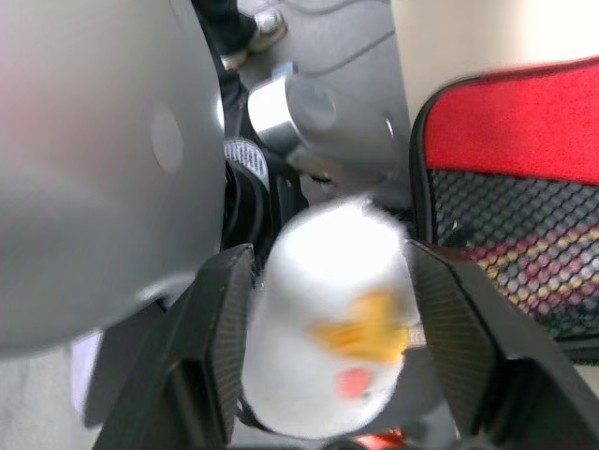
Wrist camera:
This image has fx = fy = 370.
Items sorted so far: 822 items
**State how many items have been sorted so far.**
So far, 822 items have been sorted.

**Find the distance between the surface at x=266, y=177 and the spot at x=328, y=319.**
24.0 centimetres

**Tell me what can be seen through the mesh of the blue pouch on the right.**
The pouch is red and black, not blue; something striped shows through its mesh.

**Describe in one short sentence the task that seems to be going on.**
The gripper seems to be picking up or moving an object.

**Report the depth value at the spot at x=328, y=319.**
9.5 centimetres

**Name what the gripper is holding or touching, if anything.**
A white object with orange and pink marks

